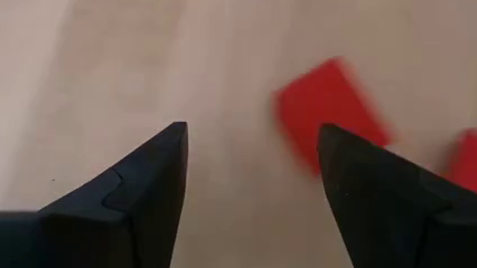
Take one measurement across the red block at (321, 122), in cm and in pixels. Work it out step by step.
True size ≈ 3.2 cm
Endpoints: (291, 141), (364, 98)
Apparent size = √((364 − 291)² + (141 − 98)²) = 85 px
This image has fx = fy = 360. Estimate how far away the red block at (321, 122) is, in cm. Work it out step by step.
Depth = focal length × true size / apparent size = 360 × 3.2 / 85 = 13.6 cm
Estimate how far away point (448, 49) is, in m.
0.166
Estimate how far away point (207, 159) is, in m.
0.143
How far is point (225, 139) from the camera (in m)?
0.145
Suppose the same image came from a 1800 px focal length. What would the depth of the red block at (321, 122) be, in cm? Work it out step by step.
Depth = focal length × true size / apparent size = 1800 × 3.2 / 85 = 67.8 cm
